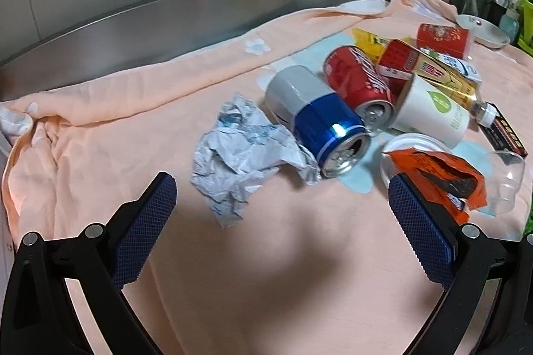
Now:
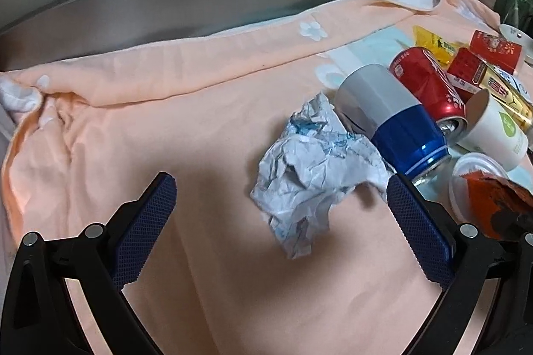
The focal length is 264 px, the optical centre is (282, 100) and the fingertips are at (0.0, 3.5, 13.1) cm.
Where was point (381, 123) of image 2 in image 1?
[297, 113]
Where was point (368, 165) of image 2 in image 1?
[281, 147]
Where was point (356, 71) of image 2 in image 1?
[278, 74]
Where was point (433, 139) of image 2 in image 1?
[344, 120]
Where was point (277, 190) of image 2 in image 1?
[211, 175]
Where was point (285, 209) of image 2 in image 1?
[220, 191]
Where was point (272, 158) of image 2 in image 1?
[202, 147]
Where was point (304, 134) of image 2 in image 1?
[228, 126]
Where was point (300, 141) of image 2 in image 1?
[223, 131]
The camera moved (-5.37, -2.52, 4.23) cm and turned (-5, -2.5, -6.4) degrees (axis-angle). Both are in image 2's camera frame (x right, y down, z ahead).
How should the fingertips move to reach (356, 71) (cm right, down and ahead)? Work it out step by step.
Match in image 1: (278, 74)
Lens distortion: small
Without the rotation = (278, 74) rotated by (5, 2.5, 6.4) degrees = (294, 51)
Shift in x = 294 - 356 = -62 px
Pixels from centre = 294 - 282 = 12 px
Depth = (focal length × move right - pixels from centre × move ahead) / shift = (264 × (-5.37) - 12 × 4.23) / (-62) = (-1417.68 - 50.76) / (-62) = -1468.44 / (-62) = 23.7 cm
Right of the camera ≈ 6.9 cm
Down from the camera ≈ -2.7 cm
From the fingertips = (right, down, depth) - fingertips = (6.9, -2.7, 23.7) - (0.0, 3.5, 13.1) = (6.9, -6.2, 10.6) cm
Between the fingers? no
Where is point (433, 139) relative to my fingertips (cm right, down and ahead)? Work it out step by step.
Match in image 1: (344, 120)
Lens distortion: too large to triangulate
Depth by eye ≈ 17.6 cm
Right of the camera ≈ 11.5 cm
Down from the camera ≈ 2.9 cm
From the fingertips = (right, down, depth) - fingertips = (11.5, 2.9, 17.6) - (0.0, 3.5, 13.1) = (11.5, -0.6, 4.5) cm
Between the fingers? no
